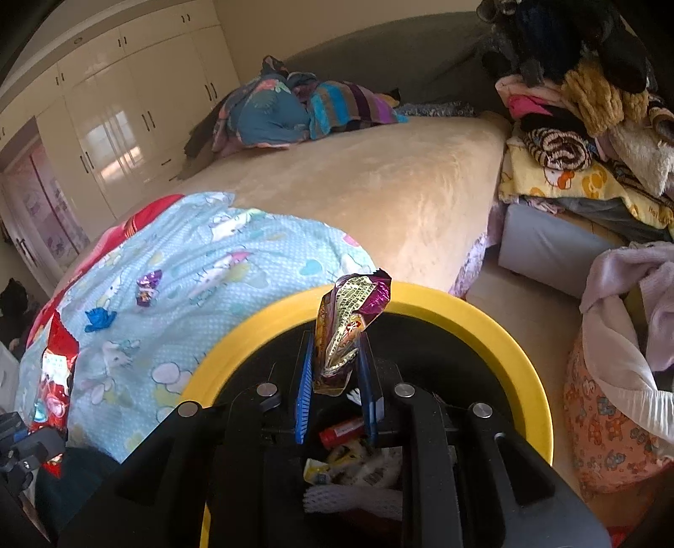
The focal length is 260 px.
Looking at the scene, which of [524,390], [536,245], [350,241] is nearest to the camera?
[524,390]

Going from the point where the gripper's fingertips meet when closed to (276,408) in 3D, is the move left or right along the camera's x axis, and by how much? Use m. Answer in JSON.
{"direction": "left", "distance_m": 0.020}

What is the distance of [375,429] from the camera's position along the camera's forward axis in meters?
0.066

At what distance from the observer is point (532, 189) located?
53.8 cm

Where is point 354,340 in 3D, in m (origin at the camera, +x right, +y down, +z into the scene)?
(0.008, 0.027, 0.108)

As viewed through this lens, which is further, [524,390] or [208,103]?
[208,103]

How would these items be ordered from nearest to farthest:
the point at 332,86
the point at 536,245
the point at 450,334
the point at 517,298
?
the point at 450,334
the point at 536,245
the point at 517,298
the point at 332,86

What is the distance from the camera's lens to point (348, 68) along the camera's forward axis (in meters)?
1.251

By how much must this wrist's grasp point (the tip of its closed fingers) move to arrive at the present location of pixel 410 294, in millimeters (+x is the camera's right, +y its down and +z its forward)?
(60, -22, 74)

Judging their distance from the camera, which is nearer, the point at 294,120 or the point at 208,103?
the point at 294,120

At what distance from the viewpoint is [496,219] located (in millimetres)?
674

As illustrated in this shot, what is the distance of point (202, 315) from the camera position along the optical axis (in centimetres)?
26.4

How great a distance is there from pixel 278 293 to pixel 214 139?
149.2 centimetres

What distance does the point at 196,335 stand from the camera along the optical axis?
24.6 cm

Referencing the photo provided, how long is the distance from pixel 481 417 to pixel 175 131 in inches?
123.84

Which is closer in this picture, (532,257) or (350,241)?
(350,241)

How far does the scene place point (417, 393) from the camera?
7.7cm

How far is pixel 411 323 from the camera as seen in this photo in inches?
8.14

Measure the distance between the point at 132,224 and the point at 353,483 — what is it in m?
0.919

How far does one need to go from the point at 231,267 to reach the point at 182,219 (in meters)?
0.349

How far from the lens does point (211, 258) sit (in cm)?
34.9

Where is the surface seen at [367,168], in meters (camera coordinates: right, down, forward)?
(0.071, -0.237, 0.532)

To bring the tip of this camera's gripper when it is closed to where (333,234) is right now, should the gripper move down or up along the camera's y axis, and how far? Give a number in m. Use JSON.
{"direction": "up", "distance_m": 0.096}

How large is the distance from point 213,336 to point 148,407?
11.8 centimetres

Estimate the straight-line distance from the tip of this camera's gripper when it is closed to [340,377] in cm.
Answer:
2.3

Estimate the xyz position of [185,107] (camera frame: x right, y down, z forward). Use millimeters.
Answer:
(-1646, -1857, 2038)

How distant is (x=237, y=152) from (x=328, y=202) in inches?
50.69
